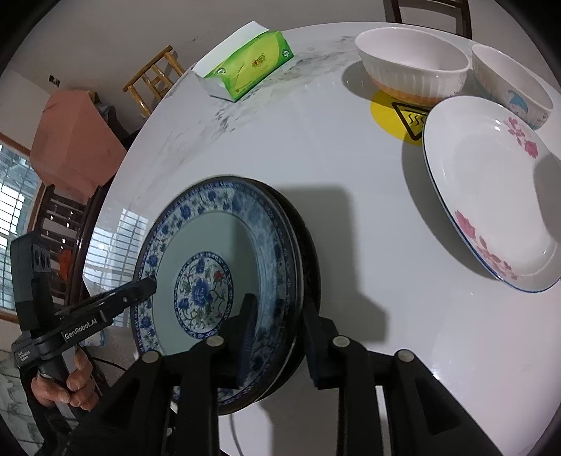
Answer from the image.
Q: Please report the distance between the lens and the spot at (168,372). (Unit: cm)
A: 6.3
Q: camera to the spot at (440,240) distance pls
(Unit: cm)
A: 12.0
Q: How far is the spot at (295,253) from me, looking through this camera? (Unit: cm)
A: 11.8
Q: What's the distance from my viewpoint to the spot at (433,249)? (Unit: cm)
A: 12.1
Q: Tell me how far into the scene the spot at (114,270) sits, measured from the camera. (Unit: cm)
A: 28.6
